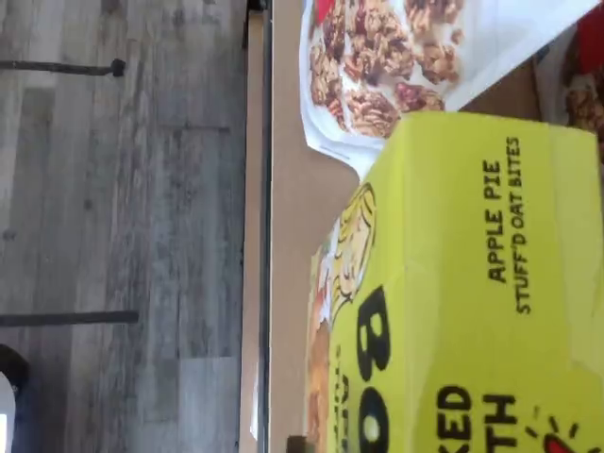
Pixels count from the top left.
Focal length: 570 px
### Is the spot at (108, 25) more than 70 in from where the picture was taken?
nope

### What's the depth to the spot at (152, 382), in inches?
It's 36.9 in away.

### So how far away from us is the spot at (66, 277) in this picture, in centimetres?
Its depth is about 96.4 cm.

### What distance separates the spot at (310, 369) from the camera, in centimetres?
It's about 24.9 cm away.

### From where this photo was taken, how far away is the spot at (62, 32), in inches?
It's about 42.8 in away.

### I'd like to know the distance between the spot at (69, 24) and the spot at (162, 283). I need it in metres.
The distance is about 0.540 m.

